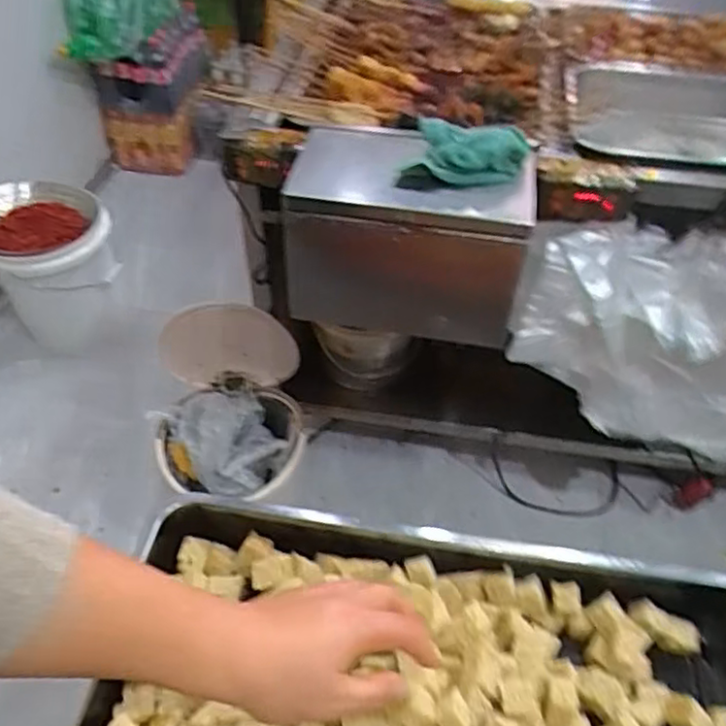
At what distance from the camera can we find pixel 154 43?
2071 millimetres

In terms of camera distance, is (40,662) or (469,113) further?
(469,113)

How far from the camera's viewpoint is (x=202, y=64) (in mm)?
2218

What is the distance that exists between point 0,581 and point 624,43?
3.969ft

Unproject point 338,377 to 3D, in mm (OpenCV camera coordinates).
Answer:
(-54, 31, 1477)

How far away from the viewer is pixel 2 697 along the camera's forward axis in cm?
128.2

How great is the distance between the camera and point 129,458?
1.609 m

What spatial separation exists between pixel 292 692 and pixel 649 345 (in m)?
0.834

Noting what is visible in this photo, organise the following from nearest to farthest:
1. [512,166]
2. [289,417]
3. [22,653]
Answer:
[22,653] < [512,166] < [289,417]

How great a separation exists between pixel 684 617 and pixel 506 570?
174 mm

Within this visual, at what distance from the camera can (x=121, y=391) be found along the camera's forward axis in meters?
1.695

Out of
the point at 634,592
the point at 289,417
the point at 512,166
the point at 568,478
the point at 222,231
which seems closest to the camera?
the point at 634,592

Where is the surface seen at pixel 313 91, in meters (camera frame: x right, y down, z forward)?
(-0.075, -0.417, 1.032)

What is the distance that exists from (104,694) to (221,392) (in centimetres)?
67.2

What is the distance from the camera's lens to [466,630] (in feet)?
1.974

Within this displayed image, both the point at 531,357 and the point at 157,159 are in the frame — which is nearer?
the point at 531,357

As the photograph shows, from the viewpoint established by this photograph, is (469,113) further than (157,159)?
No

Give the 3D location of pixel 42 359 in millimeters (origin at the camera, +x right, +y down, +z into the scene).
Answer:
(-859, -9, 1797)

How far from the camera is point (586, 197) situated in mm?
903

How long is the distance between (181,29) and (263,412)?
1.515 m

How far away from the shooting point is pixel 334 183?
2.894 ft

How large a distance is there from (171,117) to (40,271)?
3.249 ft

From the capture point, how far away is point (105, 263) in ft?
5.349
